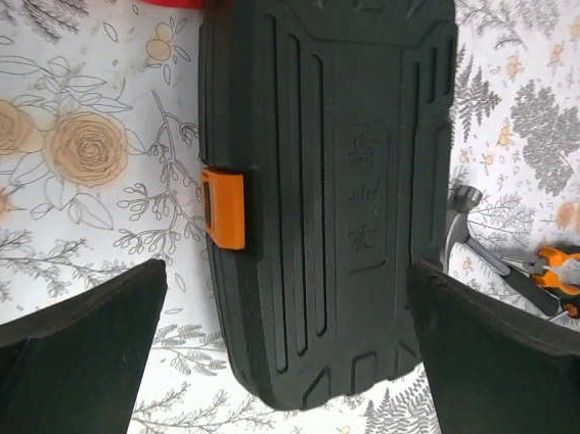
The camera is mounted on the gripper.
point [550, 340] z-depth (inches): 3.0
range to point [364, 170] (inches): 8.1
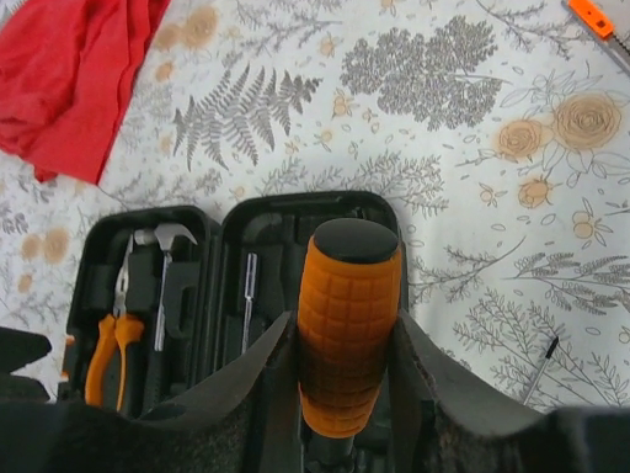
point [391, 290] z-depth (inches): 4.7
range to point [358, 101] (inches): 15.0
